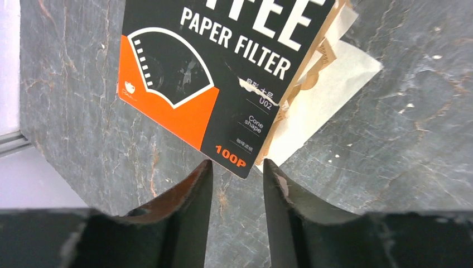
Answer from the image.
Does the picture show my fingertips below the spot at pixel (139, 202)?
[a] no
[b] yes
[a]
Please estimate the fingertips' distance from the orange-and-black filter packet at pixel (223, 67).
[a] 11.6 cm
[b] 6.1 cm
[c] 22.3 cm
[b]
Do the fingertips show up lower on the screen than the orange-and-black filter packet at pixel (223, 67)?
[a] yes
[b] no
[a]
